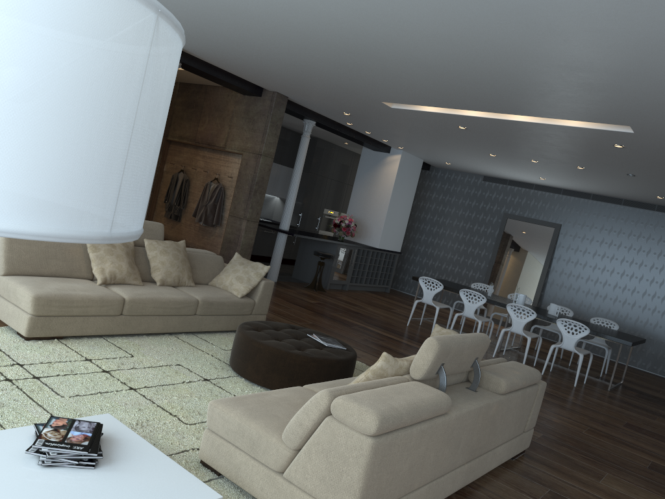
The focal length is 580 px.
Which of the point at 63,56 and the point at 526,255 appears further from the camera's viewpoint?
the point at 526,255

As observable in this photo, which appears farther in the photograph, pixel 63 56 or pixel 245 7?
pixel 245 7

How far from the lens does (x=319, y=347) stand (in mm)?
4825

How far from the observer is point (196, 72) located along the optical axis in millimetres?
8057

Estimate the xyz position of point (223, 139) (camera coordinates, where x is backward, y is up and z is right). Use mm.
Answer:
(-9218, 1762, -1752)

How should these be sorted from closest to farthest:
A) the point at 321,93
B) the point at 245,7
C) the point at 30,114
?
the point at 30,114 < the point at 245,7 < the point at 321,93

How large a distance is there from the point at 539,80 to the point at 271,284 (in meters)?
3.29

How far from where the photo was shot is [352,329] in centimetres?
773

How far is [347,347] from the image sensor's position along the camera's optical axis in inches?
197

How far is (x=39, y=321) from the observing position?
4.26 meters

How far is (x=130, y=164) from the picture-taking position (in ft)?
2.90

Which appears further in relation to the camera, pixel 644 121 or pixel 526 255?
pixel 526 255

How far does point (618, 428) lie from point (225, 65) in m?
6.33

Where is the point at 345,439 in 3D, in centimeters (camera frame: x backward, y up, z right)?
(-251, -83, 6)

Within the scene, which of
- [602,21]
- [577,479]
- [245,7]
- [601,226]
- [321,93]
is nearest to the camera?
[602,21]

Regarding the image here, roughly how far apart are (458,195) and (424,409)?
34.8ft

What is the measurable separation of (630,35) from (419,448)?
285cm

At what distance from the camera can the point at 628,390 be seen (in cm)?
820

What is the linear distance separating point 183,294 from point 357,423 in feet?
10.9

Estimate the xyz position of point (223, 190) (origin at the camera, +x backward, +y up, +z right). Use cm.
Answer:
(-917, 94, -173)

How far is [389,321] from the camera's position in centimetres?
899

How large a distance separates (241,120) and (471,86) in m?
4.35

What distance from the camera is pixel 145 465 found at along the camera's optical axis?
2566mm
